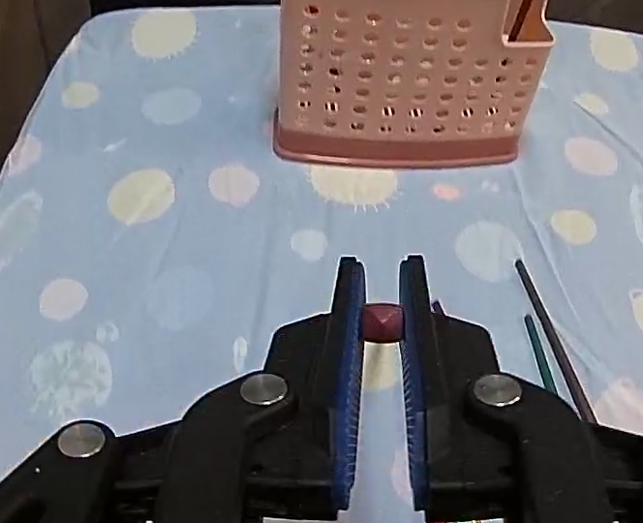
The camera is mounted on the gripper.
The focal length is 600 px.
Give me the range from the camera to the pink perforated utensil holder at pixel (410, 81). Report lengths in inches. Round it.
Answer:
14 in
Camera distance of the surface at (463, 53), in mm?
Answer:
351 mm
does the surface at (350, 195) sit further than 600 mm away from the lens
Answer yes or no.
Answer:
No
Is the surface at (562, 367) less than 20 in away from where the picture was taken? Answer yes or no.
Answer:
Yes
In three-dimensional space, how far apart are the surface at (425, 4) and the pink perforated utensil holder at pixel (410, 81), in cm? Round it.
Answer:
6 cm
